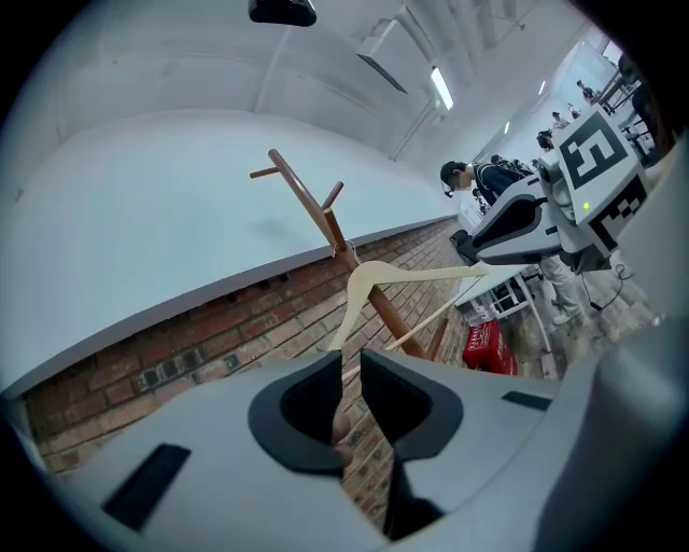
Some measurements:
Q1. Where along the depth axis is point (403, 187), counting from the camera? (Unit: centimetres) Just the number.
A1. 160.3

Q2. Where along the depth axis is point (255, 396), counting from the camera? (Unit: centimetres) Just the number.
A2. 5.1

Q3. Where along the depth axis is point (417, 274), counting from the camera? (Unit: centimetres) Just the number.
A3. 29.1

Q4. Where along the depth axis is point (277, 180), counting from the camera? (Unit: centimetres) Just the number.
A4. 62.4

Q5. Where along the depth axis is point (425, 185), counting from the camera? (Unit: centimetres) Just the number.
A5. 251.8

Q6. Where along the depth axis is point (415, 222), counting from the camera? (Unit: centimetres) Just the number.
A6. 115.1

Q7. Does point (371, 207) fall at a range of less than 170cm from the camera?
A7. yep

